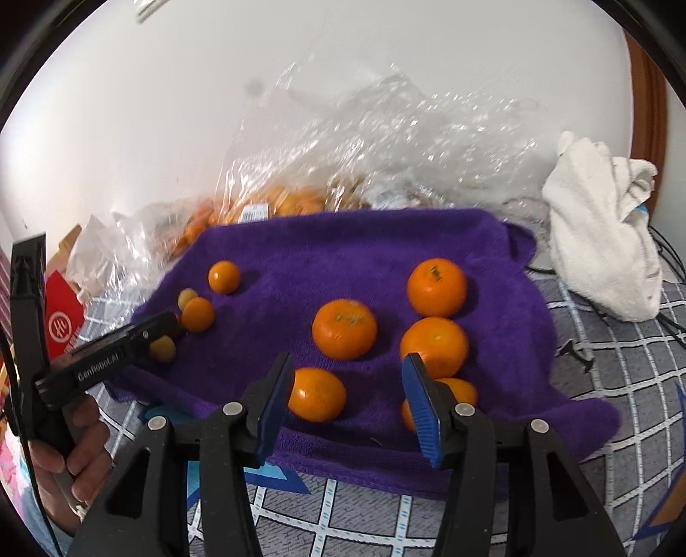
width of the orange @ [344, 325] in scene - 4 cm
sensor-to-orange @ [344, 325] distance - 16 cm
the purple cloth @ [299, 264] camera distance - 26 cm
